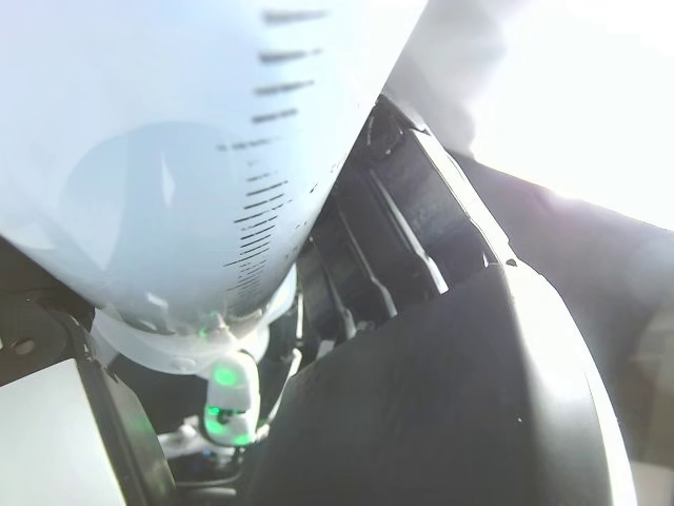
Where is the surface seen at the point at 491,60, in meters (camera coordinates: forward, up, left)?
(0.360, 0.218, -0.136)

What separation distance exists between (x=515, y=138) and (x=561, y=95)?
0.065 metres

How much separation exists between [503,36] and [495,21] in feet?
0.056

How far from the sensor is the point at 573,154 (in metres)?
0.414

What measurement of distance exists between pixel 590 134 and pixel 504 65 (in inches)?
5.07

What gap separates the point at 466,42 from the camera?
35.3 cm

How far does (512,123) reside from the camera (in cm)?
40.7

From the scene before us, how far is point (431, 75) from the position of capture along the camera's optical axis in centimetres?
38.9

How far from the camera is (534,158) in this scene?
434mm

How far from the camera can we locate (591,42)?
1.069 feet

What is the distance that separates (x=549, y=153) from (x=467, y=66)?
148mm

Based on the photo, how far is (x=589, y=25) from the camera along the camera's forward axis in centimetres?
31.6

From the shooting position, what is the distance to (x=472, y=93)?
1.284ft

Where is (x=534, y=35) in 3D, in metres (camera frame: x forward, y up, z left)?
(0.335, 0.229, -0.170)

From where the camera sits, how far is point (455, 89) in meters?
0.393

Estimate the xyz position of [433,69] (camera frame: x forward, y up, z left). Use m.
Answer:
(0.383, 0.221, -0.080)
